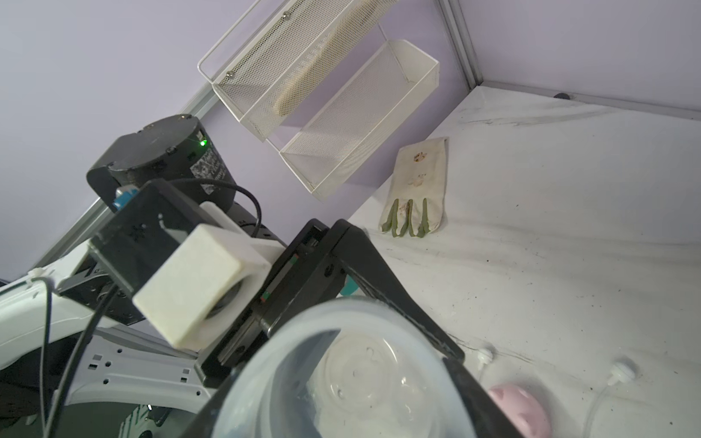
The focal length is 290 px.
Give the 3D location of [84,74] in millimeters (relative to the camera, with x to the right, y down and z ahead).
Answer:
(-425, -215, 448)

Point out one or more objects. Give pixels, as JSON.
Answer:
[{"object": "clear bottle", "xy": [353, 389]}]

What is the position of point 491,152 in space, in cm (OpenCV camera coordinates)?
(28.2, -12.6, 57.8)

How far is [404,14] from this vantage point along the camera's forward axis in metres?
0.612

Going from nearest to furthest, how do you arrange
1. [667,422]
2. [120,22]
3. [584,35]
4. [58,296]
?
1. [58,296]
2. [667,422]
3. [120,22]
4. [584,35]

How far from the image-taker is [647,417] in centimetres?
29.3

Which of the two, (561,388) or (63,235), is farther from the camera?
(63,235)

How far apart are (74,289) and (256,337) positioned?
0.164 m

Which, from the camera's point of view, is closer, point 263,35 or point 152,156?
point 152,156

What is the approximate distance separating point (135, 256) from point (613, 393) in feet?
1.456

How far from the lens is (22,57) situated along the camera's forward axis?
413mm

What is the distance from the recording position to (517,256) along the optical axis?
0.445 metres

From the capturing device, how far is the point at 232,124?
558 millimetres

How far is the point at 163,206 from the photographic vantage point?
0.305ft

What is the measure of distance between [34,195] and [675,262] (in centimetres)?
94.1

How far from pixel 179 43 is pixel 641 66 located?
2.423ft

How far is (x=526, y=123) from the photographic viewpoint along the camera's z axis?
1.862ft

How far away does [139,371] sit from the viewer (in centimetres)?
37.6
